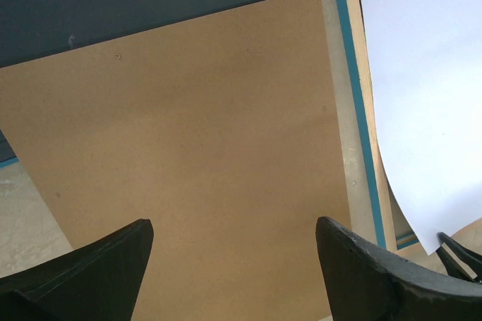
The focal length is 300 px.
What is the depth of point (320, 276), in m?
0.40
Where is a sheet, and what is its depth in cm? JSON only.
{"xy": [456, 51], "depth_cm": 37.5}
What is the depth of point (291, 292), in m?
0.40
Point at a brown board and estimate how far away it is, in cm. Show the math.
Pixel: (167, 123)
Edge pixels: (58, 223), (340, 150)
Span in pixels = √((340 - 58)² + (223 - 150)²) = 291 px
Physical span ≈ 30.0 cm
Depth = focal length · physical span / span in pixels = 300 · 30.0 / 291 = 30.9 cm
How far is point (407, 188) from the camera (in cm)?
40.4
